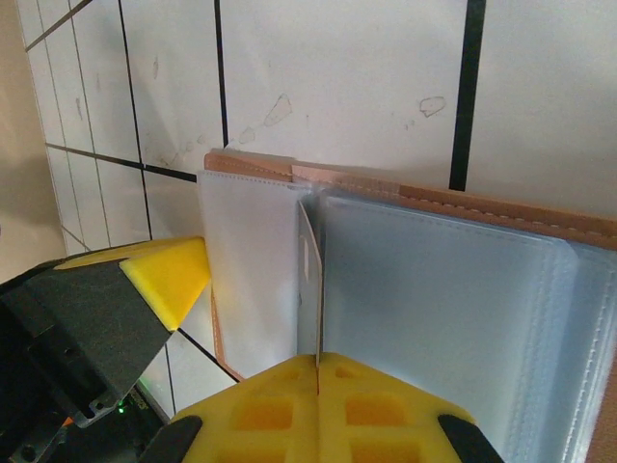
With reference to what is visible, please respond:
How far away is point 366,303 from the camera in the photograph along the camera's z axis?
0.355 feet

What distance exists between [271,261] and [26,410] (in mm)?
104

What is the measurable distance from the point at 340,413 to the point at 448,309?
3.8 cm

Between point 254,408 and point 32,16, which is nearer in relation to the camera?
point 254,408

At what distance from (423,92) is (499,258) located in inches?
1.62

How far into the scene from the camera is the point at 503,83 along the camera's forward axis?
0.075m

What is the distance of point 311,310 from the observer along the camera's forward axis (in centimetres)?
12.9

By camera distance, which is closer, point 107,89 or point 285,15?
point 285,15

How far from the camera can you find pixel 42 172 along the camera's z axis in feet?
1.699

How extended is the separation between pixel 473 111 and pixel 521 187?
0.019 m

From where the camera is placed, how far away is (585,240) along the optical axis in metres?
0.069

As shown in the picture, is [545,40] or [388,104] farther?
[388,104]

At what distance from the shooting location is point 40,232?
53.2cm

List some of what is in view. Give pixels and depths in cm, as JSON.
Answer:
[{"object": "thin credit card", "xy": [308, 279], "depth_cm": 12.8}, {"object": "card holder", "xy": [463, 205], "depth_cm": 8.6}]

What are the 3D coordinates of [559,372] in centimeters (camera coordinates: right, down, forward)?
(4.8, 2.6, 7.2)

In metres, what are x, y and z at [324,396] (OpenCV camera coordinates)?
(0.003, 0.029, 0.069)

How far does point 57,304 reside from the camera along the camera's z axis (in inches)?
5.51

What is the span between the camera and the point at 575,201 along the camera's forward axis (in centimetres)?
7.0
